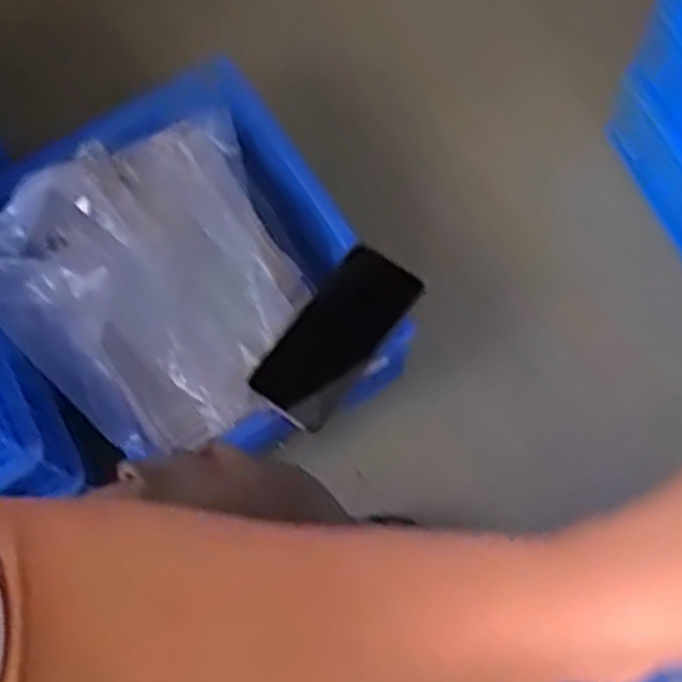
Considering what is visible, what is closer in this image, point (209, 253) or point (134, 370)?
point (134, 370)

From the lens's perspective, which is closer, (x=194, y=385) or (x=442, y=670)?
(x=442, y=670)

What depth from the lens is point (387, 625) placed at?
29.7 centimetres

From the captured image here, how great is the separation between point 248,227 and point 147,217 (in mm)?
91

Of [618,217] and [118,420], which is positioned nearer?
[118,420]

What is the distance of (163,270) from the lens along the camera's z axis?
78.4 cm

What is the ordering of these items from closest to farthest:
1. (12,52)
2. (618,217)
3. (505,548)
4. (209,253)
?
(505,548) → (209,253) → (618,217) → (12,52)

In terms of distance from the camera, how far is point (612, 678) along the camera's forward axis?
0.299 meters

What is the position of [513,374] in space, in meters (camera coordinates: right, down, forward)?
(0.200, 0.039, 1.056)

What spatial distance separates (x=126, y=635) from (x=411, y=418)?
2.262 ft

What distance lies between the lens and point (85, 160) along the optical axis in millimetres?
832

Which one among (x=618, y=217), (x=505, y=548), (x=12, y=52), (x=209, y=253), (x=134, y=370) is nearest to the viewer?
(x=505, y=548)

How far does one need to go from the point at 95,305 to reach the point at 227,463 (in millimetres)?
283

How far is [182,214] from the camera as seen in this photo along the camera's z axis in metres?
0.802

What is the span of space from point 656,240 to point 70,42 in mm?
830

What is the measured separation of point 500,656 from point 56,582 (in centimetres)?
15.0

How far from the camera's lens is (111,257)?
0.681 m

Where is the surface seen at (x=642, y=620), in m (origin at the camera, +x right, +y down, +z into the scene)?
(0.094, 0.087, 0.284)

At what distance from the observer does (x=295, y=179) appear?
0.860 metres

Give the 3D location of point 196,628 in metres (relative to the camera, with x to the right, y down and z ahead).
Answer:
(-0.048, 0.095, 0.303)

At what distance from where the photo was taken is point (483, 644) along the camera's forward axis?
0.294 metres

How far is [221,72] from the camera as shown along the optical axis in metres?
0.862

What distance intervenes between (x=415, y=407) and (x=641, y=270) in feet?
1.127
